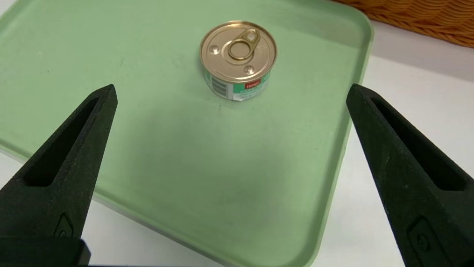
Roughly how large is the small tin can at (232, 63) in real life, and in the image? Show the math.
Actual span ≈ 7.2 cm
Endpoints: (221, 96), (248, 22)
Span in pixels = √((248 − 221)² + (96 − 22)²) = 79 px
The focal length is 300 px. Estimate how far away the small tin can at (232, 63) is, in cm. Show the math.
Distance from the camera = focal length × actual span / span in pixels = 300 × 7.2 / 79 = 27.3 cm
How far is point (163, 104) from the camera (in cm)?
28.5
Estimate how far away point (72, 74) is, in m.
0.310
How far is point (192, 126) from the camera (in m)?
0.272
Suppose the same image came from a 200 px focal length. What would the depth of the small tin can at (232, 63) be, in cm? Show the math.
Distance from the camera = focal length × actual span / span in pixels = 200 × 7.2 / 79 = 18.2 cm
